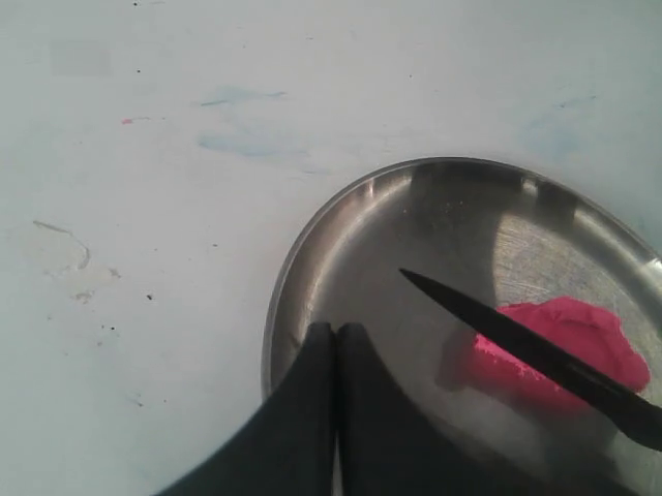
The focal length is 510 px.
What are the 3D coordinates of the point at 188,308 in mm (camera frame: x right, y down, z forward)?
(-66, 39, 237)

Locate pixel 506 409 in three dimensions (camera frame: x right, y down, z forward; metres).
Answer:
(0.083, 0.087, 0.242)

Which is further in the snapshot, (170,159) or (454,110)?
(454,110)

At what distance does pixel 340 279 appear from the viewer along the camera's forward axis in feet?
0.848

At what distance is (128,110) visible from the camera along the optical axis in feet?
0.963

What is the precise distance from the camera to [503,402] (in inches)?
9.60

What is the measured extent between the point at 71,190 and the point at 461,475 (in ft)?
0.807

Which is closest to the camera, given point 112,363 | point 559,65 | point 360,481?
point 360,481

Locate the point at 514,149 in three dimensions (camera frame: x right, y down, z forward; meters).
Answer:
(0.130, -0.053, 0.360)

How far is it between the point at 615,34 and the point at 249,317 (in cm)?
46.1

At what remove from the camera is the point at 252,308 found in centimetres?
24.5

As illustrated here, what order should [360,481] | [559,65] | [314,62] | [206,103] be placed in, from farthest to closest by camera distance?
1. [559,65]
2. [314,62]
3. [206,103]
4. [360,481]

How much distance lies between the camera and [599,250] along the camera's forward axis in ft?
1.013

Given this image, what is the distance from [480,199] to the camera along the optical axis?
1.025 feet

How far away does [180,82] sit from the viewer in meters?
0.317

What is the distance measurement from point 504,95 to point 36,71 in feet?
1.041

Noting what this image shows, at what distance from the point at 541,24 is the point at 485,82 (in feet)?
0.409

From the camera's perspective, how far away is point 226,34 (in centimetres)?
35.3

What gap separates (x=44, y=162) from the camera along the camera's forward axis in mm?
260

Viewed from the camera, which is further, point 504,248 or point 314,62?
point 314,62

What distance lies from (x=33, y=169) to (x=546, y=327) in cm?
26.1

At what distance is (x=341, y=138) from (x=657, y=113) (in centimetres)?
29.1

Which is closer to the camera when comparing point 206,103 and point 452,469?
point 452,469
